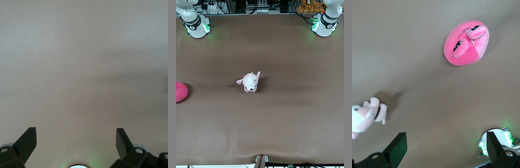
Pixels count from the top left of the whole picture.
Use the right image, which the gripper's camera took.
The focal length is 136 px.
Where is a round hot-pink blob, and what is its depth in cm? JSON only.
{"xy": [466, 43], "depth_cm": 41.5}
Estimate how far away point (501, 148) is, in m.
0.12
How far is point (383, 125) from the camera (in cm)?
73.9
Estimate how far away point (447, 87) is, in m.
0.67
